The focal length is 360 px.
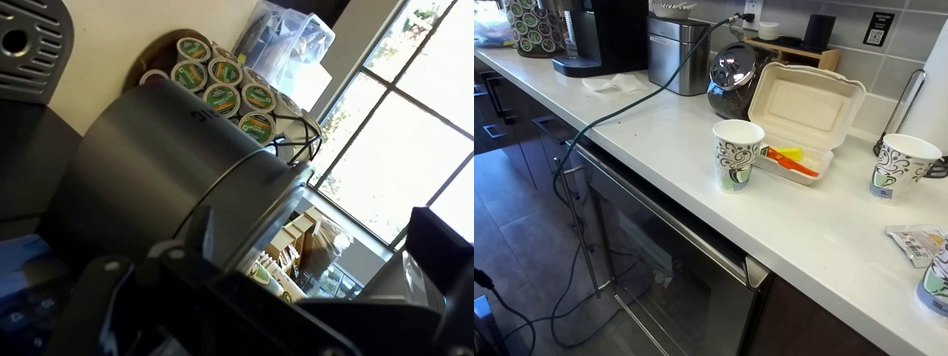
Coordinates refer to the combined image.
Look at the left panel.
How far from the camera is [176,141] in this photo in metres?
0.226

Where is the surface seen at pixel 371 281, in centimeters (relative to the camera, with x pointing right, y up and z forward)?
(54.2, -41.7, 144.6)

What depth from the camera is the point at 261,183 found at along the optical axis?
21.5 centimetres

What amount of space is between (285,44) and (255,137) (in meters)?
0.286

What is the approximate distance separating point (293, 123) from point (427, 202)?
3.081 meters

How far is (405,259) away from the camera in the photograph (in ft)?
4.080

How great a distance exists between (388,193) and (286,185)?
3.324 m

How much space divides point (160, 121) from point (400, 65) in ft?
10.904

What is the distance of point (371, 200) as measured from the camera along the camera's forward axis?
3.327 m

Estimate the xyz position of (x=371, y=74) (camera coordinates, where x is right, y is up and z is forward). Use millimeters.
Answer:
(1184, 908, 3167)

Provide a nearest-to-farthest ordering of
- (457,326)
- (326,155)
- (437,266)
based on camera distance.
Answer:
(457,326) → (437,266) → (326,155)

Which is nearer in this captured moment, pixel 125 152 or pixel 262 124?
pixel 125 152

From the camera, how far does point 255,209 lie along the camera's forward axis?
0.205 metres

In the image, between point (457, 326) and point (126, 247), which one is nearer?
point (457, 326)

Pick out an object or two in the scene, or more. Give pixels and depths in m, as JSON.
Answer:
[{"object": "coffee maker", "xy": [154, 159], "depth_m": 0.222}, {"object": "closed lid", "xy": [243, 198], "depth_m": 0.208}]

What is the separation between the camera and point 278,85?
73.4 centimetres

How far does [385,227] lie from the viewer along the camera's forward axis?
3.288m

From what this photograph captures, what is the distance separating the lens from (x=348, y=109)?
10.864 feet
